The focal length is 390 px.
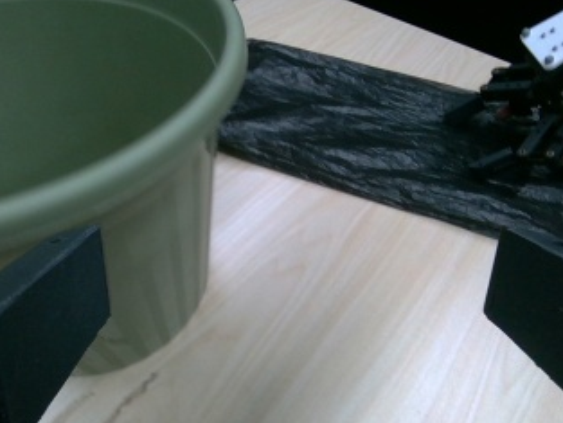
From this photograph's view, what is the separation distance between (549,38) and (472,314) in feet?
0.807

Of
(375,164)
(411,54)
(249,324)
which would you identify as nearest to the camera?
(249,324)

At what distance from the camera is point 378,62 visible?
0.526 metres

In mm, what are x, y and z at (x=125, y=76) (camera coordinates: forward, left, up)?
(267, 110, 95)

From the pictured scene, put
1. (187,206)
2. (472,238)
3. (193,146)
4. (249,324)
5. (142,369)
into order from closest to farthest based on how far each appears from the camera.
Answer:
(193,146) < (187,206) < (142,369) < (249,324) < (472,238)

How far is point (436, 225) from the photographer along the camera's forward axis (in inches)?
14.30

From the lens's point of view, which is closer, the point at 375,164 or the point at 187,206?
the point at 187,206

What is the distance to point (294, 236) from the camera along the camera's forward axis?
342 millimetres

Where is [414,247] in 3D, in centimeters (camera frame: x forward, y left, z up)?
(34.6, -11.6, -3.1)

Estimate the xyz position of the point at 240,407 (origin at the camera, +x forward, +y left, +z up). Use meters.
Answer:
(0.255, 0.027, -0.129)

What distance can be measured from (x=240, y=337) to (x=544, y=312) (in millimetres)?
233

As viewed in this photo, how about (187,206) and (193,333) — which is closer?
(187,206)

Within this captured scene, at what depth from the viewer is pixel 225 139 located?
1.278ft

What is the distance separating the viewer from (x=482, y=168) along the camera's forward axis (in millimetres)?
383

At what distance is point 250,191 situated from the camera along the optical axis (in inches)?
14.53

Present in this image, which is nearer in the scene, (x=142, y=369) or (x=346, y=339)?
(x=142, y=369)

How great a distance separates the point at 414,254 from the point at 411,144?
0.137m

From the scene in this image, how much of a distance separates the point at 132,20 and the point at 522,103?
378 millimetres

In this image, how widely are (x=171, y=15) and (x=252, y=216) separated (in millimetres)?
178

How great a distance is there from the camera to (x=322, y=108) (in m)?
0.446

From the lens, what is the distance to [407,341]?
29.4 cm

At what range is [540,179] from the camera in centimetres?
40.7

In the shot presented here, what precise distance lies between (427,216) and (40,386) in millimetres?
353
